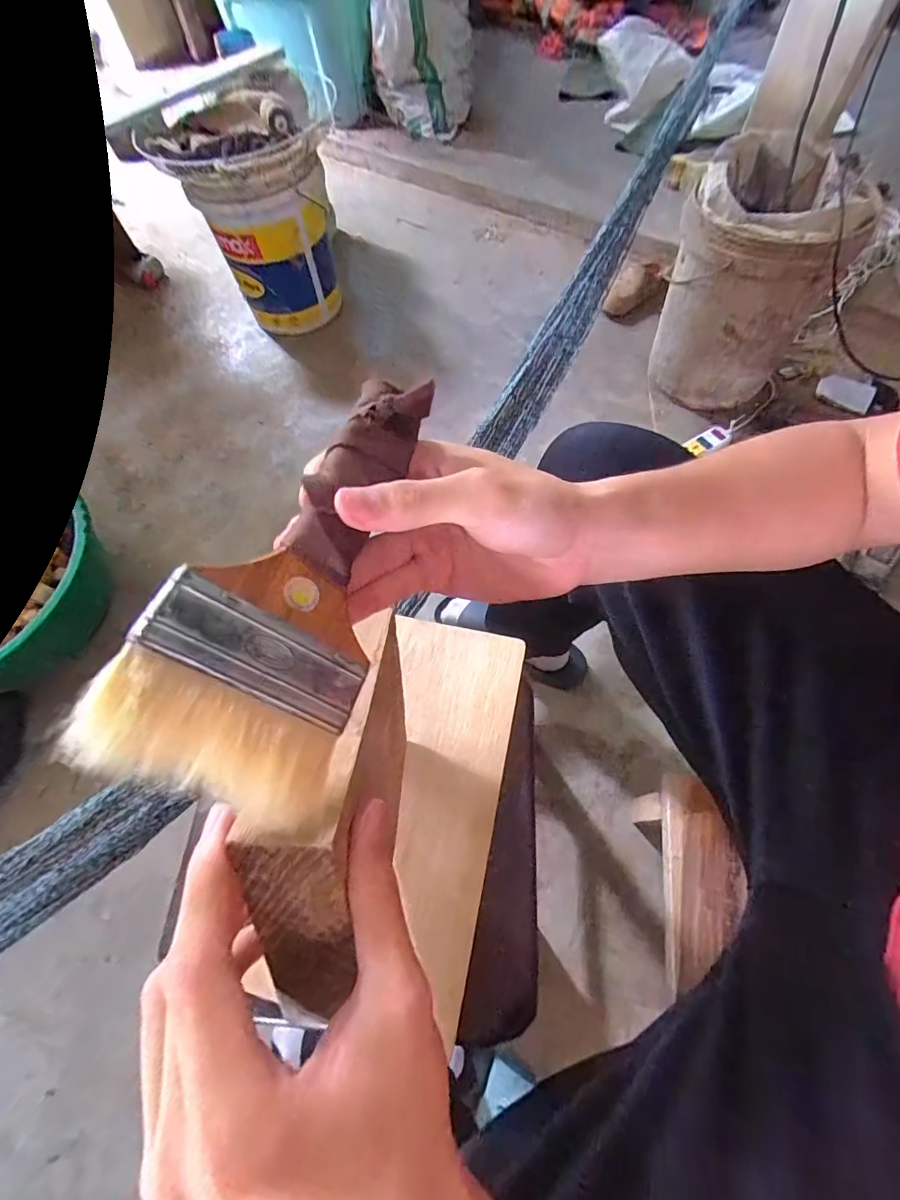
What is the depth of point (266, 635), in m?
0.174
